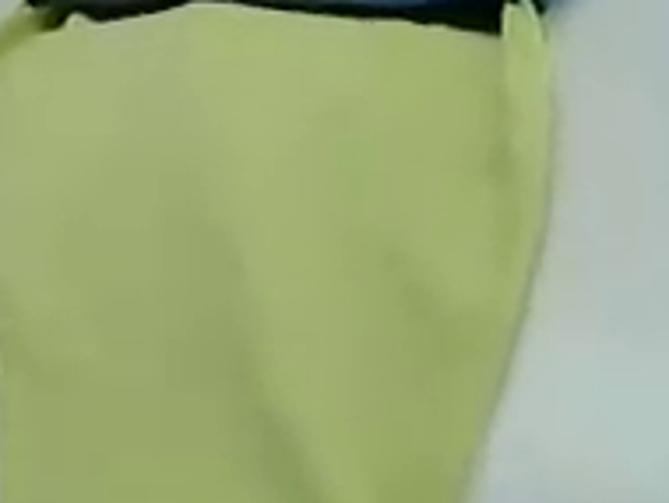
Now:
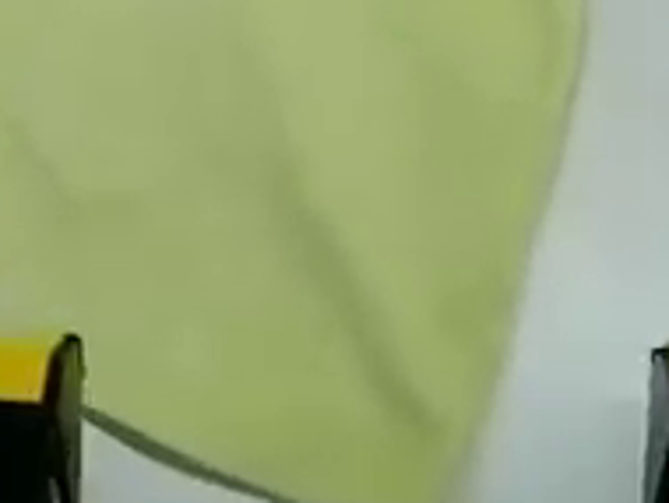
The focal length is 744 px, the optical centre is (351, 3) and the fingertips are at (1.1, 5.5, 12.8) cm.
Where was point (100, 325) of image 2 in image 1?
[54, 479]
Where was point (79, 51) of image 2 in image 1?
[44, 201]
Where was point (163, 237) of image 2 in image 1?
[120, 405]
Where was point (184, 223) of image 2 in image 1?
[141, 394]
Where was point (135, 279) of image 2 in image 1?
[94, 441]
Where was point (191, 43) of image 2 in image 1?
[153, 209]
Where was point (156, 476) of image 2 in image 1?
out of view
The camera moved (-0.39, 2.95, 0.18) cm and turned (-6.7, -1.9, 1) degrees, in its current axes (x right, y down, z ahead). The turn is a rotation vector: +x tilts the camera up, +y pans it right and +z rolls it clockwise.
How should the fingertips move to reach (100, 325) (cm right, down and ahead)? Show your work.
Same point in image 1: (54, 479)
Lens distortion: too large to triangulate
Depth ≈ 17.5 cm
Right of the camera ≈ -6.6 cm
Down from the camera ≈ 8.5 cm
Offset = (right, down, depth) - fingertips = (-6.6, 8.5, 17.5) - (1.1, 5.5, 12.8) = (-7.7, 3.0, 4.7) cm
Is that point where the fingertips would close? no
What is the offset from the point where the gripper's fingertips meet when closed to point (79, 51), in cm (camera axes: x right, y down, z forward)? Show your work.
Same point in image 1: (44, 201)
Lens distortion: too large to triangulate
Depth ≈ 28.4 cm
Right of the camera ≈ -10.9 cm
Down from the camera ≈ 1.9 cm
Offset = (right, down, depth) - fingertips = (-10.9, 1.9, 28.4) - (1.1, 5.5, 12.8) = (-12.0, -3.6, 15.6) cm
Is that point where the fingertips would close? no
